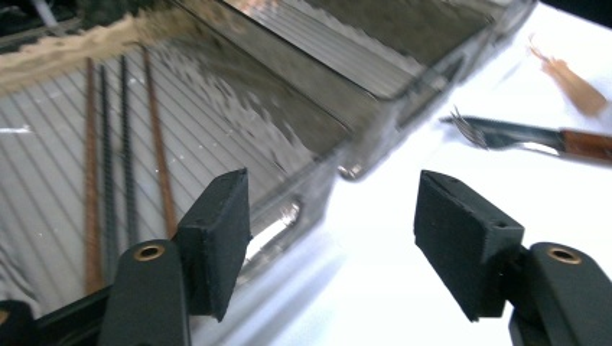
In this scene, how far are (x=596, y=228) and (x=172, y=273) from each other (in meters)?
0.290

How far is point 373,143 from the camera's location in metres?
0.194

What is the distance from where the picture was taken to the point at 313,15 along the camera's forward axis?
0.358 m

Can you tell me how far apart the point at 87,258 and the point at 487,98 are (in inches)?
13.70

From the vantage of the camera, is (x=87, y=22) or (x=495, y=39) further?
(x=495, y=39)

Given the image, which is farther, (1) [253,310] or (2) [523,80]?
(2) [523,80]

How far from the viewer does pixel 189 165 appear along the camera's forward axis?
0.219 meters

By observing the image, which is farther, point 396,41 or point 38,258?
point 396,41

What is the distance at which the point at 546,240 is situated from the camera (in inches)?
8.47

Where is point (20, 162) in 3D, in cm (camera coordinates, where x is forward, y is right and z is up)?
(20.6, -18.9, 0.7)

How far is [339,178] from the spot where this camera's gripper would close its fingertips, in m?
0.115

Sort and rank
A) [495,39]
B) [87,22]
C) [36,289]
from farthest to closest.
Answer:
[495,39], [87,22], [36,289]

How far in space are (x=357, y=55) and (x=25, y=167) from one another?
0.950 ft

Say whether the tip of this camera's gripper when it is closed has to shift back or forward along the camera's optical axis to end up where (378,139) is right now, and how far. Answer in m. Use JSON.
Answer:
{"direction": "forward", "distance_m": 0.079}

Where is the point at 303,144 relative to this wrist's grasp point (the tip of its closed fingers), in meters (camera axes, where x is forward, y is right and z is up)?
(0.072, -0.011, 0.024)

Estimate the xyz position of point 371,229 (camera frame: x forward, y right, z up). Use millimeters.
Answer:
(205, 43, -37)

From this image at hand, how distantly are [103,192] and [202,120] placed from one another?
0.282ft

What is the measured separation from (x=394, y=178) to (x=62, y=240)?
0.216 m

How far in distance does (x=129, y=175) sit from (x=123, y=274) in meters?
0.171

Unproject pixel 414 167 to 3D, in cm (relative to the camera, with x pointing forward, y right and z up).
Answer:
(24.1, 8.4, 0.4)

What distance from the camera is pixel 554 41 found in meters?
0.382

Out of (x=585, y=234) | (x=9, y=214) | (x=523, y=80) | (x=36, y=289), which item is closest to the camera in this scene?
(x=36, y=289)

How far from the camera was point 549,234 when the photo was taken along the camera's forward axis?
218mm

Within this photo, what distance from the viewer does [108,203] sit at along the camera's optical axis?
0.195 metres

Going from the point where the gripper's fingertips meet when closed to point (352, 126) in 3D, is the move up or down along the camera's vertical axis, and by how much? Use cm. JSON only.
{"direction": "up", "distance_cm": 3.6}

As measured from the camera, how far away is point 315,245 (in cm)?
19.4

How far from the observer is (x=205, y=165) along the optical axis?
220 millimetres
